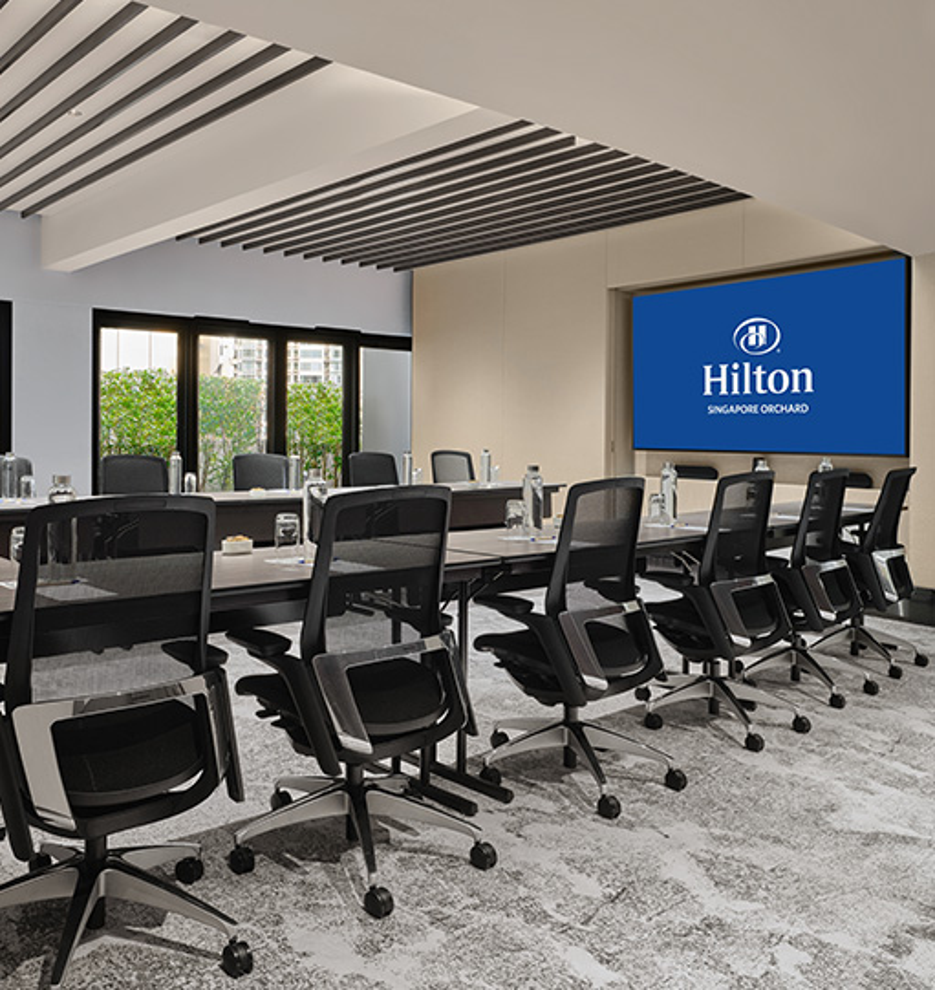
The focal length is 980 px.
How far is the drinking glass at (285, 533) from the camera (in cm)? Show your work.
Endpoints: (287, 512), (287, 548)
True size ≈ 14.3 cm
Apparent size = 548 - 512 = 36 px
Distance from the camera = focal length × true size / apparent size = 980 × 14.3 / 36 = 389.3 cm
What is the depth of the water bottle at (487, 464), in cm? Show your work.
Endpoints: (486, 449), (486, 484)
True size ≈ 29.7 cm
Apparent size = 484 - 449 = 35 px
Distance from the camera = focal length × true size / apparent size = 980 × 29.7 / 35 = 831.6 cm
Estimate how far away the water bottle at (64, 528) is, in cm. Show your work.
Endpoints: (62, 475), (61, 563)
True size ≈ 19.6 cm
Apparent size = √((62 - 61)² + (563 - 475)²) = 88 px
Distance from the camera = focal length × true size / apparent size = 980 × 19.6 / 88 = 218.3 cm
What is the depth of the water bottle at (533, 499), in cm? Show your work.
Endpoints: (533, 465), (533, 534)
True size ≈ 31.6 cm
Apparent size = 534 - 465 = 69 px
Distance from the camera = focal length × true size / apparent size = 980 × 31.6 / 69 = 448.8 cm
